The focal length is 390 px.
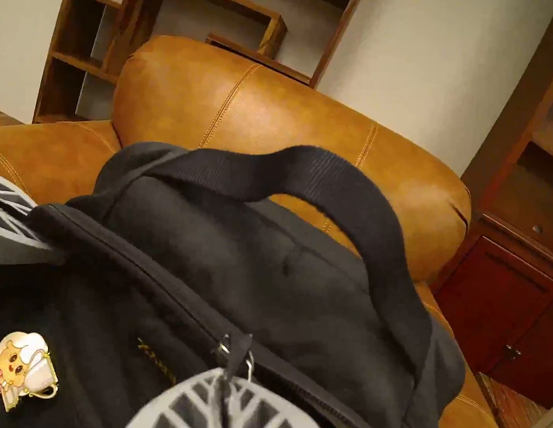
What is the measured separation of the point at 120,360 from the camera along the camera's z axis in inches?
6.33

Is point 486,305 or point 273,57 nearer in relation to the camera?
point 486,305

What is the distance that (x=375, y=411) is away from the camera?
5.09 inches

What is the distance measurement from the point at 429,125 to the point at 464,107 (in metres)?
0.16

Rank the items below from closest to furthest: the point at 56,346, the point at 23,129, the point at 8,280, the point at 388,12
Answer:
the point at 56,346, the point at 8,280, the point at 23,129, the point at 388,12

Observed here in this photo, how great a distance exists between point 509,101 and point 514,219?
1.702 ft

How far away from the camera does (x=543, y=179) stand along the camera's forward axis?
169.9cm

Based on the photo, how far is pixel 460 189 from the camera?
0.86 meters

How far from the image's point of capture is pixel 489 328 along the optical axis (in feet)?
4.90

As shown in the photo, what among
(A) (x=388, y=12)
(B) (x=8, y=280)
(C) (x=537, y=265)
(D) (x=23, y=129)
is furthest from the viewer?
(A) (x=388, y=12)

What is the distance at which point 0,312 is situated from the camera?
18.5cm

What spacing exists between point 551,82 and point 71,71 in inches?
78.64

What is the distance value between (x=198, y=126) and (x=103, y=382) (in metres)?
0.66

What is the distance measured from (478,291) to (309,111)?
108.4 centimetres

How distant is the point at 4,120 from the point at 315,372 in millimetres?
1411

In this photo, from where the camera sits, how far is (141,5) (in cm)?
158.9

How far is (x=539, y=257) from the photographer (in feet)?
4.62

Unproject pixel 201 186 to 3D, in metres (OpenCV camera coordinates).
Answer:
(-0.032, -0.013, 0.169)

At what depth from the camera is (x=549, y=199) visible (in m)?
1.72

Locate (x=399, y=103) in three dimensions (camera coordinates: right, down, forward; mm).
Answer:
(528, -478, 1734)

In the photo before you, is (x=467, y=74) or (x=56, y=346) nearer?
(x=56, y=346)

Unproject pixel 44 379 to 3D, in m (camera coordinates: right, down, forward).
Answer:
(-0.110, 0.077, 0.158)
